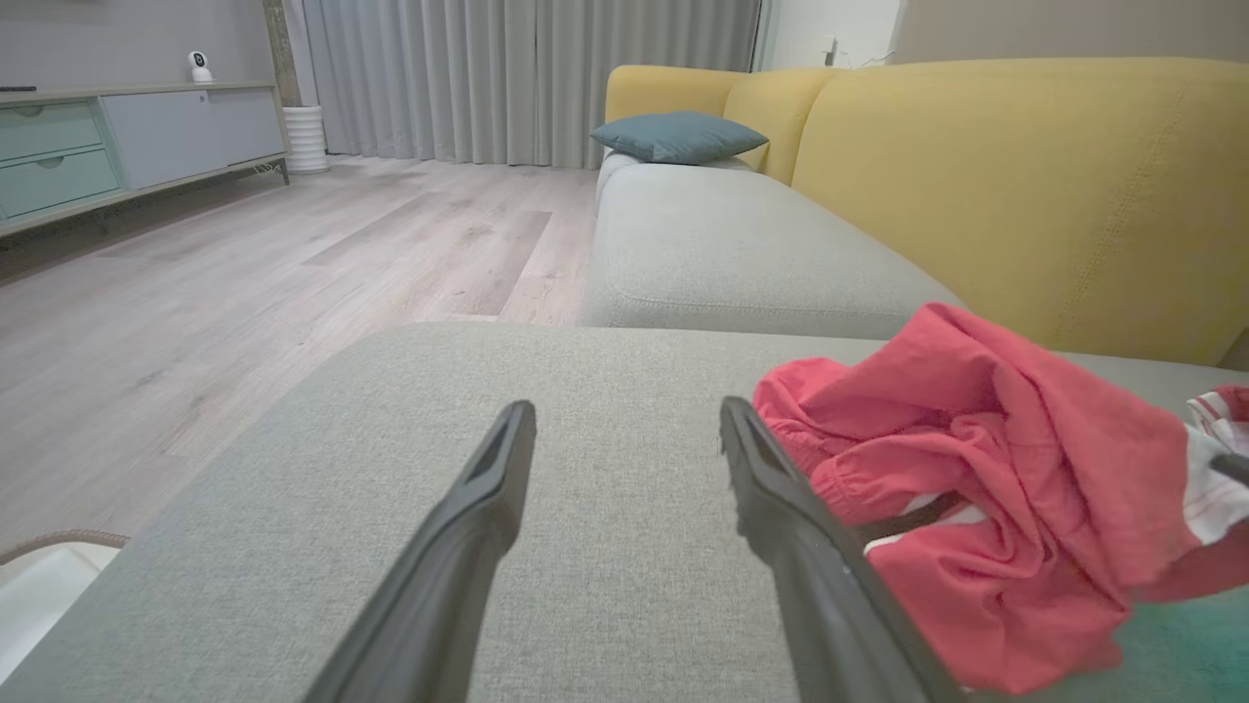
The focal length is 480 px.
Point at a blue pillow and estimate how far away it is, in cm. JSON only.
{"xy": [674, 138], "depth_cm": 157.5}
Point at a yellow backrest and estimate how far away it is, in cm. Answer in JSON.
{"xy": [1042, 174], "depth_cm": 61.6}
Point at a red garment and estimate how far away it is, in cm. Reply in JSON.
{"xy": [964, 413], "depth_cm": 19.8}
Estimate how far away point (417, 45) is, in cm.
312.4
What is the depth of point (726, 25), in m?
3.10
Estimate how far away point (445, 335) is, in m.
0.45
